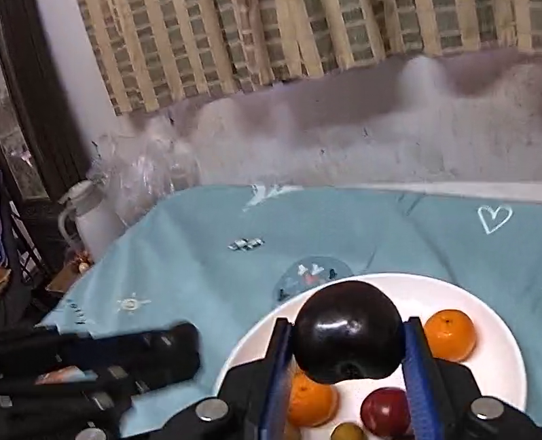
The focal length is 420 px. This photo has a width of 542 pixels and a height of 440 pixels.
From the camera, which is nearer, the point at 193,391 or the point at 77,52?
the point at 193,391

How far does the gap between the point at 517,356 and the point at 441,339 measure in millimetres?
64

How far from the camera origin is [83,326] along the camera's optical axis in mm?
545

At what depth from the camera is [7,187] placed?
176.9 cm

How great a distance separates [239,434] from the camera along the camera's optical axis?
7.5cm

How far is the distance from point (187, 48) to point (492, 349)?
101.1 centimetres

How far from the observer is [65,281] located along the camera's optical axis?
52.95 inches

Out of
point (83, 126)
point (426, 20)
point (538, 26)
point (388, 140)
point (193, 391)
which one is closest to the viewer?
point (193, 391)

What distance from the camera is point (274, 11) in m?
0.829

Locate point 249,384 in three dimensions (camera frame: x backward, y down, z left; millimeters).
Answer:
(-90, 37, 6)

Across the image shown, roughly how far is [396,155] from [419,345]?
1.027 meters

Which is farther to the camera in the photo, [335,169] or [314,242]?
[335,169]

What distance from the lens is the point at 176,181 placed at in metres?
1.377

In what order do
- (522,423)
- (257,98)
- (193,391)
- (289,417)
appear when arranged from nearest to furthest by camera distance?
1. (522,423)
2. (289,417)
3. (193,391)
4. (257,98)

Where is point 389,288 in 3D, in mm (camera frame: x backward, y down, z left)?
(-389, 66, -114)

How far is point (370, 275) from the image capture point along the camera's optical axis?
0.402m

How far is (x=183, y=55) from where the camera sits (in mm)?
1059

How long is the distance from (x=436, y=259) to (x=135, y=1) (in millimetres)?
1076

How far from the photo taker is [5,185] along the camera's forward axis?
1.769 metres

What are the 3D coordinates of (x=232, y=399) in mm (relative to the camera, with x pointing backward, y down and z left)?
(-85, 39, 10)

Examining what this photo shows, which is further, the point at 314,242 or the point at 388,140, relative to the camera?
the point at 388,140

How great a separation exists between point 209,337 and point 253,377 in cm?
37.5

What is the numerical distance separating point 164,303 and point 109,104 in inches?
45.93
